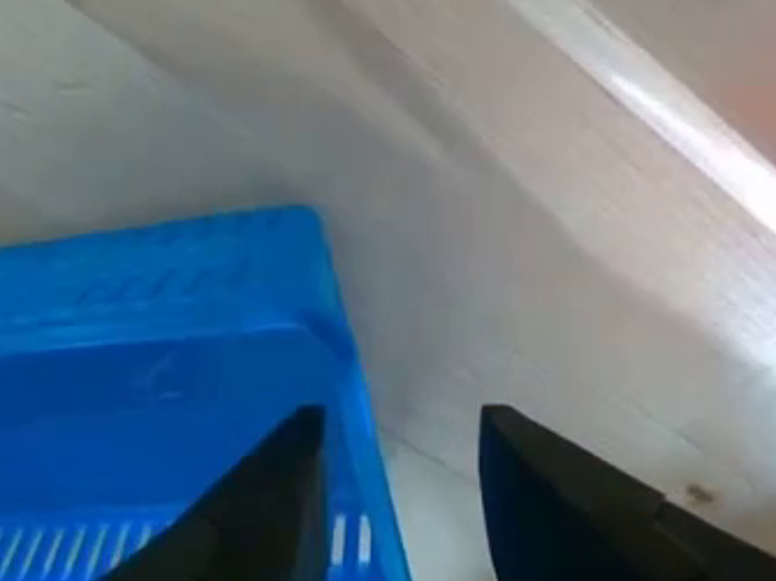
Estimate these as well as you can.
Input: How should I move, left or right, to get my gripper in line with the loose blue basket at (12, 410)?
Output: left
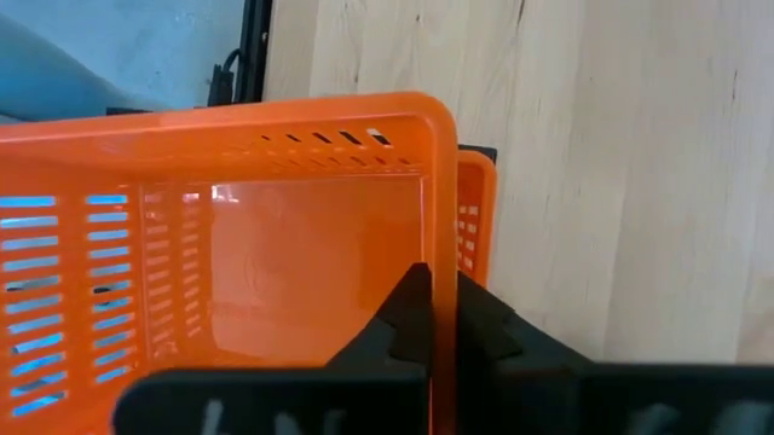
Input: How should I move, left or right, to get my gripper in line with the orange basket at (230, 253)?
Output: left
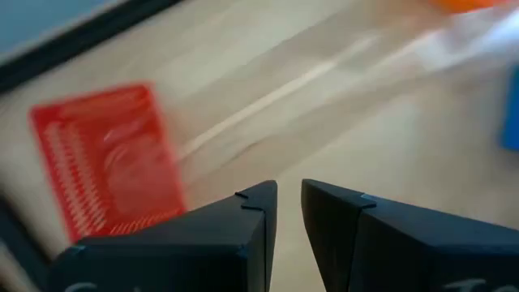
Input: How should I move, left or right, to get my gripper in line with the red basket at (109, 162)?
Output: left
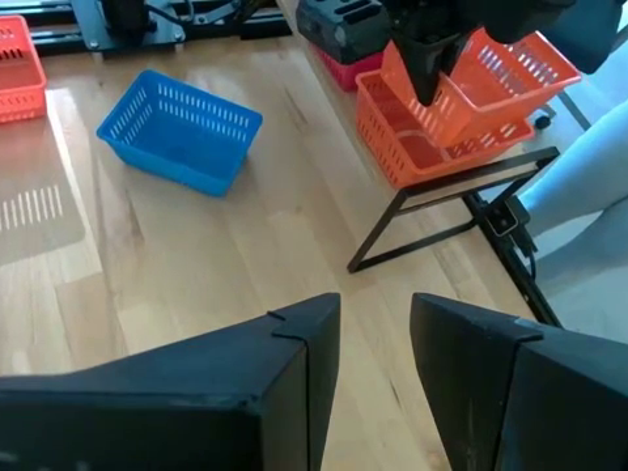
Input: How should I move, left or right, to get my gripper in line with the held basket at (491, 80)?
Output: right
